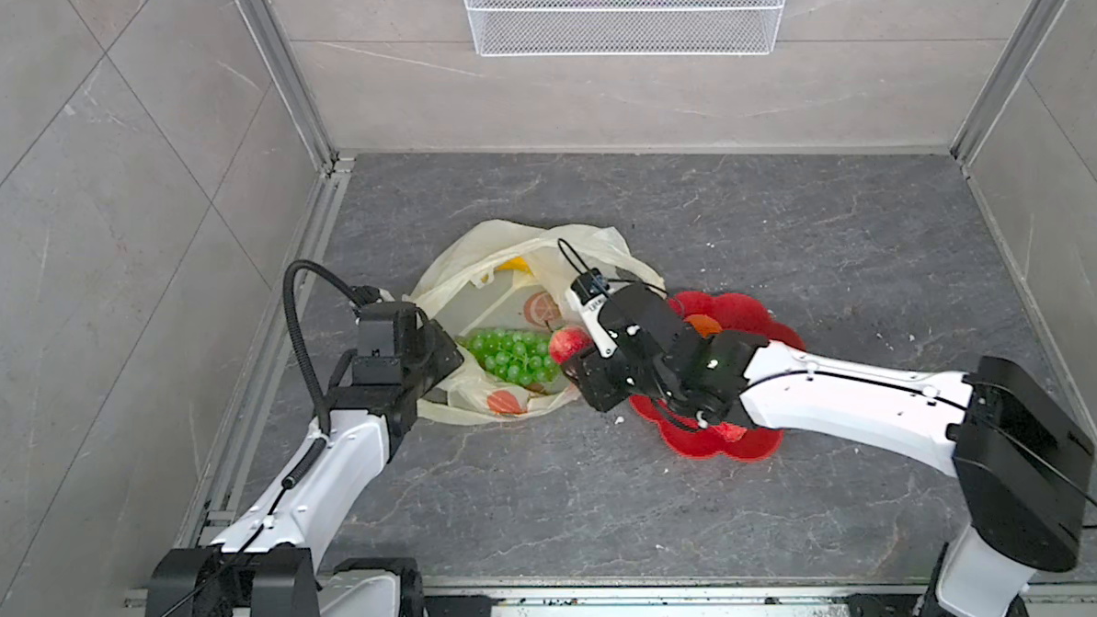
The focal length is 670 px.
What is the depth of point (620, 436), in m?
0.896
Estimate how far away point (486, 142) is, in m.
1.259
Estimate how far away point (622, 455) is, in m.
0.882
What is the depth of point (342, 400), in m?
0.626
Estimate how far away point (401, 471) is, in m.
0.881
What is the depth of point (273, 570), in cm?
41.9
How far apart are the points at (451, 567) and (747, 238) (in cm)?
64.1
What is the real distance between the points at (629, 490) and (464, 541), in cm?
21.0
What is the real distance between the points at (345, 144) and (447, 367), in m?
0.637
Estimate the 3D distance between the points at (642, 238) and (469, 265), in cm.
32.3
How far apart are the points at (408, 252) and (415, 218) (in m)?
0.071
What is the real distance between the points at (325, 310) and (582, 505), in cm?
49.3
